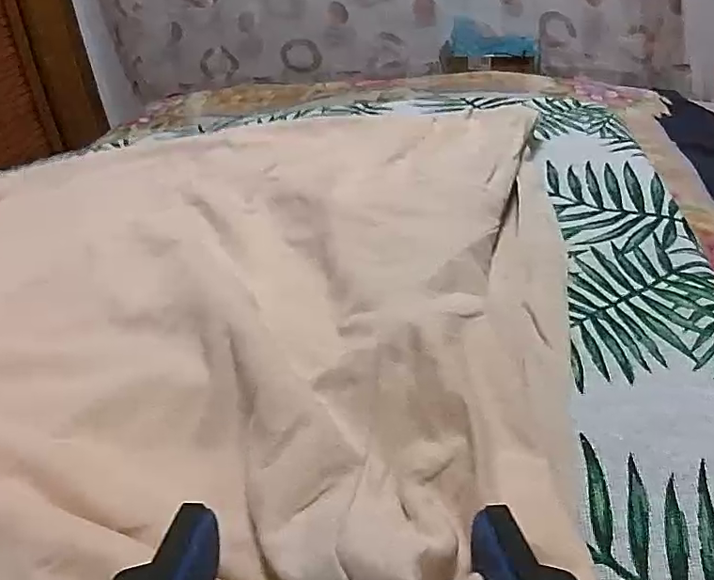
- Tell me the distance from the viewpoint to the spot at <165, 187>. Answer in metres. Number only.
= 0.275
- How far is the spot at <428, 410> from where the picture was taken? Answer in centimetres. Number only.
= 13.9
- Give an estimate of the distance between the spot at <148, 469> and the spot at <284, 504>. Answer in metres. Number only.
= 0.048
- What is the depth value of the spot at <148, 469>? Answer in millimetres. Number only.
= 145
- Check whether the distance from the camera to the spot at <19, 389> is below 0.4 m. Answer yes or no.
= yes
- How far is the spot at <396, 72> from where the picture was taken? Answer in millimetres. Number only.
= 1911
